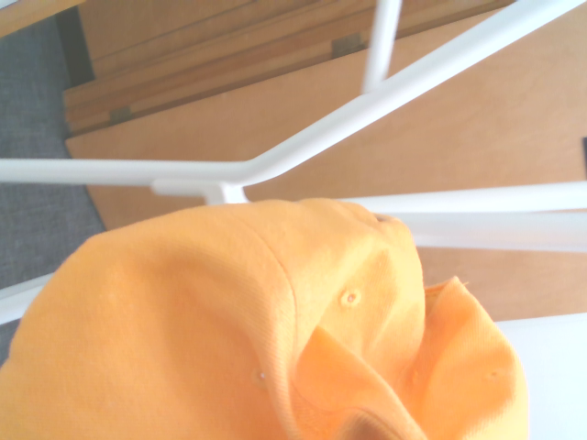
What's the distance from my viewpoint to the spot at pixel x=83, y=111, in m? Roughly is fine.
2.12 meters
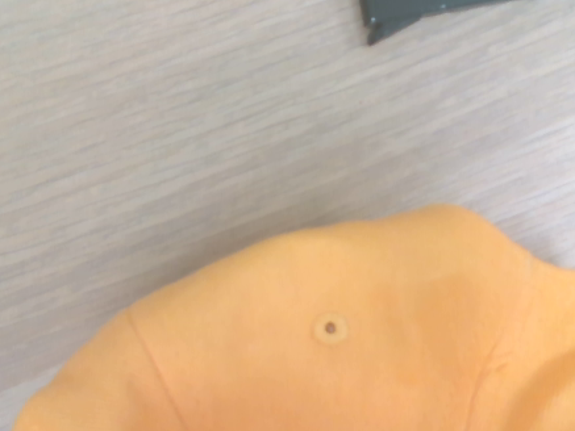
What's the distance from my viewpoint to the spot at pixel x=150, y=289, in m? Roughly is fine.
0.23 meters
